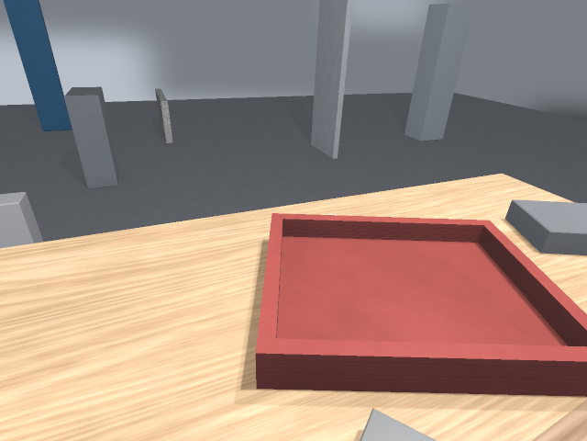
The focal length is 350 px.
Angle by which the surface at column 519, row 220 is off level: 90 degrees
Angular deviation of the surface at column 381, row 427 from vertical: 90 degrees
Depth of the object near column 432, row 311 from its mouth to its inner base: 1.3 centimeters
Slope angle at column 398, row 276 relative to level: 0 degrees
